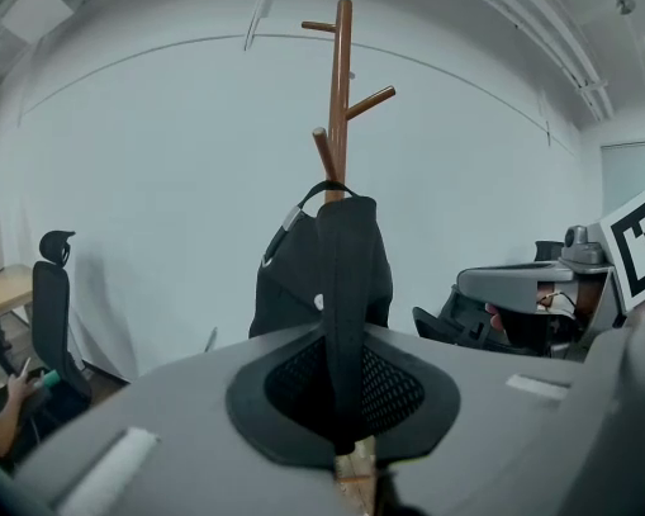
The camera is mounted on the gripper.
Q: How far apart are the spot at pixel (506, 146) and the spot at pixel (198, 171) in real space, point to point? Report lengths in millimetres.
A: 1785 millimeters
Q: Range to the spot at pixel (306, 179)? Report lengths in millimetres.
A: 748 millimeters
Q: What is the Euclidean distance between the spot at pixel (194, 96) and the spot at pixel (306, 179)? Report lengths in millimetres.
A: 675 millimeters
Q: Give me the depth of the spot at pixel (229, 277). Report lengths in millimetres.
A: 796 millimeters
Q: Say the depth of the spot at pixel (218, 285). Report lengths in millimetres.
A: 799 millimeters
Q: How much further from the camera does the spot at pixel (506, 146) appear to be than the spot at pixel (198, 171)? Report lengths in millimetres.
A: 105 millimeters
